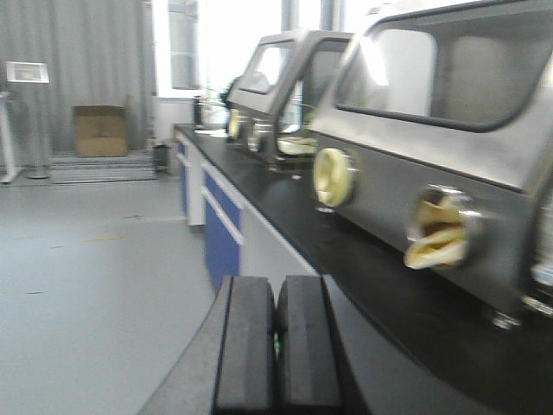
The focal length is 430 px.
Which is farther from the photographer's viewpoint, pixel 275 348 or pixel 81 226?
pixel 81 226

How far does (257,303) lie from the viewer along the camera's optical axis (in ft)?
0.332

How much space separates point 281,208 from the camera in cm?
124.7

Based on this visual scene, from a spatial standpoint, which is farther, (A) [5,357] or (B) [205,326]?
(A) [5,357]

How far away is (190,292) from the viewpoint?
2221 millimetres

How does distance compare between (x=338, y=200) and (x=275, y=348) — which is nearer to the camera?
(x=275, y=348)

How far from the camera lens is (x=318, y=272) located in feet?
2.829

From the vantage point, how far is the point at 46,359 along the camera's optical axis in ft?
5.519

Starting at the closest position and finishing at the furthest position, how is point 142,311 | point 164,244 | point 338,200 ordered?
point 338,200 < point 142,311 < point 164,244

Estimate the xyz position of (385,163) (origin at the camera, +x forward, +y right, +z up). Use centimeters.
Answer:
(89.6, 22.9, 6.3)

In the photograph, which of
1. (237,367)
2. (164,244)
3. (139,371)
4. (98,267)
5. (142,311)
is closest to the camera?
(237,367)

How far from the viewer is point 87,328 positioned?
189.0 centimetres

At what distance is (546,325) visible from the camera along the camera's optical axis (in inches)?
27.44

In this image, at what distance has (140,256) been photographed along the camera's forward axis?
262.5cm

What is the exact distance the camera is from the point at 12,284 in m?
2.230

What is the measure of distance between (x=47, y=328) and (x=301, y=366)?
2.135 meters

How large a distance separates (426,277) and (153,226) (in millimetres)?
2584

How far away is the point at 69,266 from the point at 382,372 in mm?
2696

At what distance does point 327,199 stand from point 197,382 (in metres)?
1.005

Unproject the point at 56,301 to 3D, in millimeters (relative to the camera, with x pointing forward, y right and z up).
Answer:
(2099, -1069, -523)

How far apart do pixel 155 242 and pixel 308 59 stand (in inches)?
67.53

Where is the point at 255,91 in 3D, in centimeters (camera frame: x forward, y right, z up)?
(190.0, -9.3, 45.7)

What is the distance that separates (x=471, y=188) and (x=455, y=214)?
50 mm
